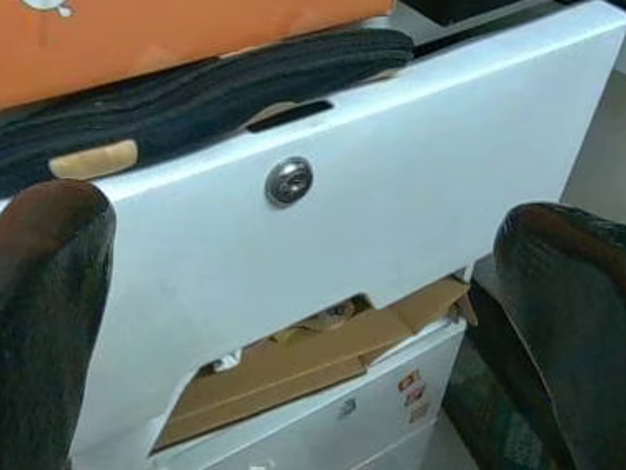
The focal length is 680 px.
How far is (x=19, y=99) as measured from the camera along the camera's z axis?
8.15 inches

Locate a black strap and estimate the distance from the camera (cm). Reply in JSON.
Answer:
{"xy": [149, 102], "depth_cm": 23.2}

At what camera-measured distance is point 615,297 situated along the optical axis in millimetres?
75

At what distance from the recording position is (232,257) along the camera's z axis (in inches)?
11.26

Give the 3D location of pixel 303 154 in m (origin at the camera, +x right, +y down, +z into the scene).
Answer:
(-0.004, -0.032, 0.268)

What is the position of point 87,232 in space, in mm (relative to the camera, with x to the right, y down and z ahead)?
(-30, 0, 87)

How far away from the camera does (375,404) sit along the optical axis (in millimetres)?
551

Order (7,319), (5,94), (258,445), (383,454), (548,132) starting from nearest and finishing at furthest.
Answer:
(7,319)
(5,94)
(548,132)
(258,445)
(383,454)

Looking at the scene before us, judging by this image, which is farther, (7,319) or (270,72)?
(270,72)

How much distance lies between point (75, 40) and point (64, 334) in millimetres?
152

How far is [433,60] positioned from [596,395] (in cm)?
23.5

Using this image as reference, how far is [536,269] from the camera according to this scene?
9.4cm

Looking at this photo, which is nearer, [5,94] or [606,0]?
[5,94]

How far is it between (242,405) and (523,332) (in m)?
0.363

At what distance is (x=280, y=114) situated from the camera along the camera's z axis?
26.6 cm

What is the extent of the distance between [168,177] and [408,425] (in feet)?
1.484

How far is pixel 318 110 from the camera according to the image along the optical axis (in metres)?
0.269

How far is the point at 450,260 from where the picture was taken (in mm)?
395
